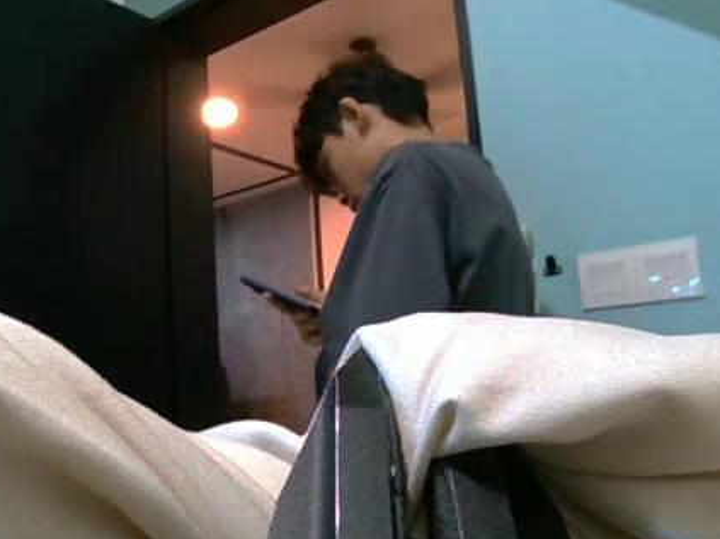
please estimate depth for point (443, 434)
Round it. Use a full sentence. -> The camera sees point (443, 434) at a depth of 8 centimeters.
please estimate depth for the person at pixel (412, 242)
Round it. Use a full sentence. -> The camera sees the person at pixel (412, 242) at a depth of 90 centimeters.
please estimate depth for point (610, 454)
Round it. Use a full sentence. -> The camera sees point (610, 454) at a depth of 8 centimeters.
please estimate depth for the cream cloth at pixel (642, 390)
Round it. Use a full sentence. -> The camera sees the cream cloth at pixel (642, 390) at a depth of 8 centimeters.
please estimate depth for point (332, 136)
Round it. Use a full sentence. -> The camera sees point (332, 136) at a depth of 107 centimeters.
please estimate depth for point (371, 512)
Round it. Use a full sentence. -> The camera sees point (371, 512) at a depth of 7 centimeters.
